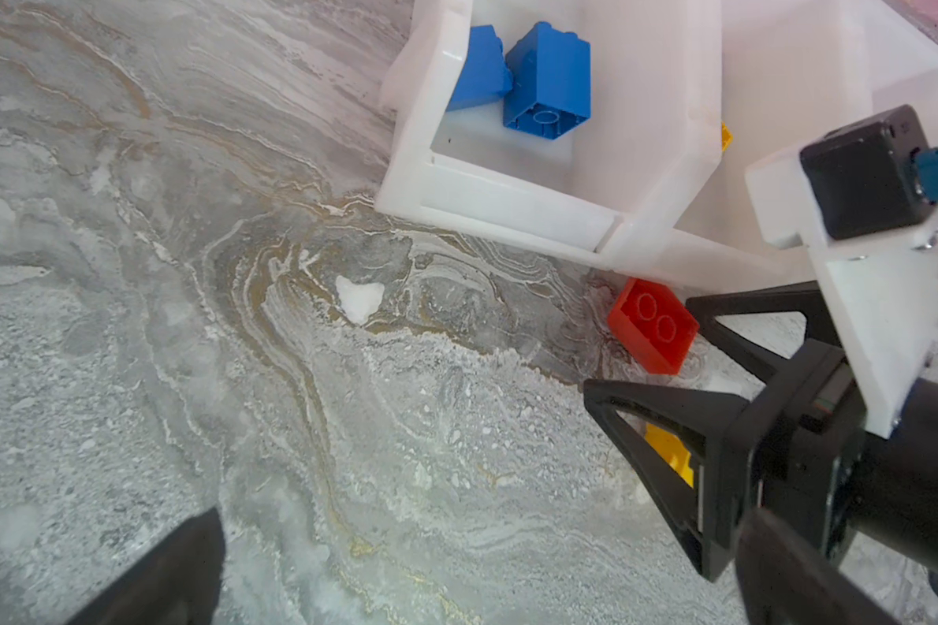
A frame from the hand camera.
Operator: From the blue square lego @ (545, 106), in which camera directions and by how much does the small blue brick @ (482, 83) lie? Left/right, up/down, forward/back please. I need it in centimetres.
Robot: left 3.0 centimeters / up 1.0 centimeters / forward 0.1 centimeters
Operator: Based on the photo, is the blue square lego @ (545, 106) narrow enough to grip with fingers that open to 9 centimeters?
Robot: yes
